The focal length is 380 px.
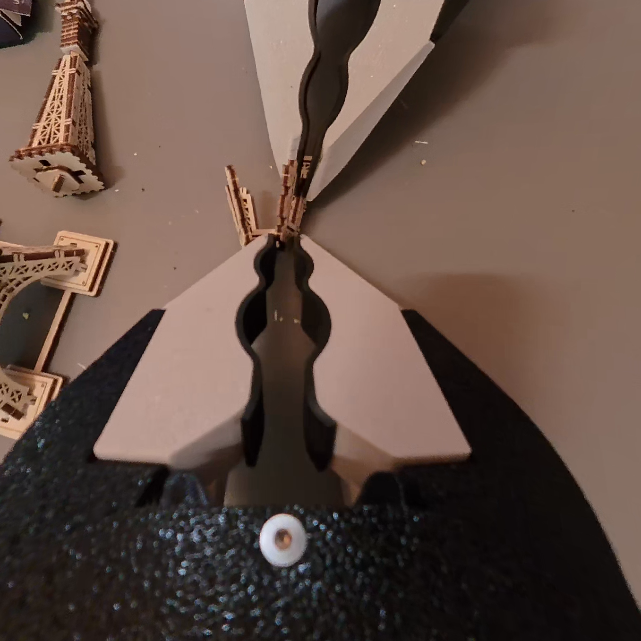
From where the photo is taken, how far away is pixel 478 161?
16.1 centimetres

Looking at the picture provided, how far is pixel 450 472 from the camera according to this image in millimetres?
68

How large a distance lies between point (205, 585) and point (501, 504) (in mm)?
44

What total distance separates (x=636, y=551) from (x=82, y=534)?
0.161 meters

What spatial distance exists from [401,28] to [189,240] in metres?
0.109

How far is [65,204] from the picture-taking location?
15.8 centimetres

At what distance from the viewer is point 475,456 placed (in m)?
0.070

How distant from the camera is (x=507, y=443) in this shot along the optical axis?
7.2 cm

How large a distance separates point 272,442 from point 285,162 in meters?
0.103

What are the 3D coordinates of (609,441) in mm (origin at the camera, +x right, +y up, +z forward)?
(96, -39, 144)

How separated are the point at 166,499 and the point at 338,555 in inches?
1.06

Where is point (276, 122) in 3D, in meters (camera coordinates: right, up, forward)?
(-0.016, 0.071, 0.127)

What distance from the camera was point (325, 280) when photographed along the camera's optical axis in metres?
0.108

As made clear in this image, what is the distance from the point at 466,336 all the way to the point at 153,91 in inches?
7.08

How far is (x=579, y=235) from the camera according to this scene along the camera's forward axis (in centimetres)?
15.5

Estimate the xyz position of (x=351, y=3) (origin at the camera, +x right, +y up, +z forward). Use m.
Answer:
(0.015, 0.159, 0.175)

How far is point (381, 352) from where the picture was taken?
0.287ft

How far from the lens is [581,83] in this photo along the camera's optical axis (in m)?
0.166
